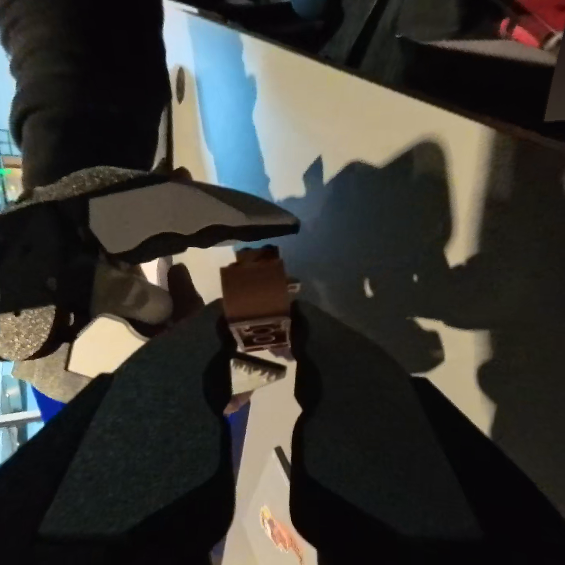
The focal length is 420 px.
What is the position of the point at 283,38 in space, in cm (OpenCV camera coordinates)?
(-0.2, -35.2, 66.9)

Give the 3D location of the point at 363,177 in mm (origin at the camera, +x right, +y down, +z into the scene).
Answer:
(39, -51, 220)

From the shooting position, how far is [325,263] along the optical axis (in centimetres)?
24.9

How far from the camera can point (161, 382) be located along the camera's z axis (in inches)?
3.46

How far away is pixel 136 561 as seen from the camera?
0.05 meters

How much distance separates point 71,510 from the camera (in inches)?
2.34

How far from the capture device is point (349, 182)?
0.23 metres

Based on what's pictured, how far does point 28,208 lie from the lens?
0.19 meters

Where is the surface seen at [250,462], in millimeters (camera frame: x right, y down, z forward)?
(-31, 164, 360)

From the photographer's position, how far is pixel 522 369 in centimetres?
14.7

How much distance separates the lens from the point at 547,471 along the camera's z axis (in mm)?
138

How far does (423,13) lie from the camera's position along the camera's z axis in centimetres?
37.1

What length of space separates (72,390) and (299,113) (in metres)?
0.20
